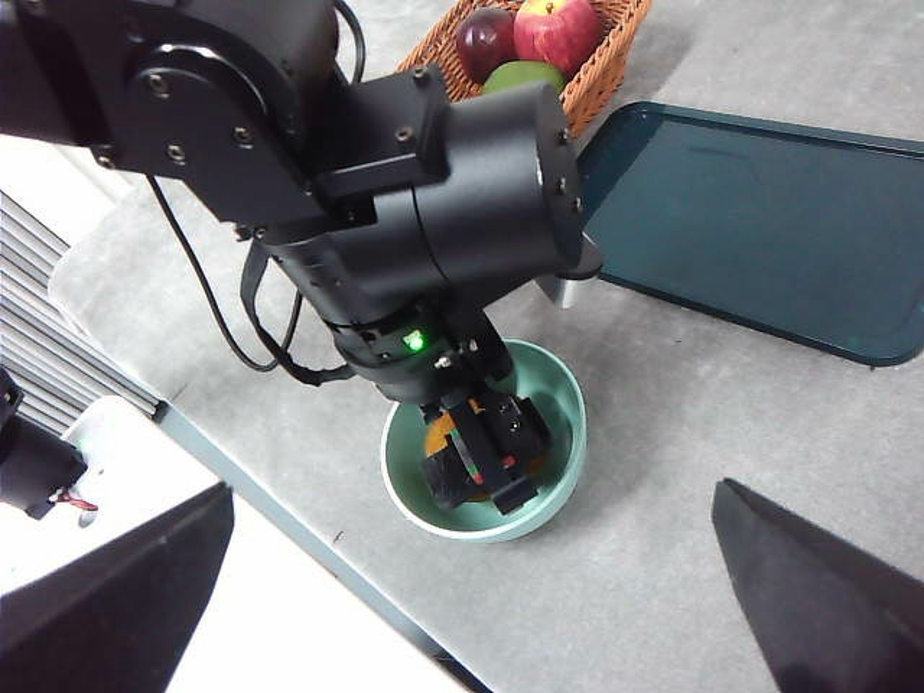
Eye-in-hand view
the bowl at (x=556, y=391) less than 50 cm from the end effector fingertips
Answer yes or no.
yes
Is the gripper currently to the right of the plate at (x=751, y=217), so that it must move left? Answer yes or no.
no
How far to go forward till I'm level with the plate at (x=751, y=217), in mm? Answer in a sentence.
Ignoring sideways offset, the plate at (x=751, y=217) is ahead of the fingertips along the gripper's pointing direction by 332 mm.
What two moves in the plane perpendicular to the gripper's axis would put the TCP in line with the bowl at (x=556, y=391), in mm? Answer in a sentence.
It's 48 mm right and 90 mm down in the gripper's frame.
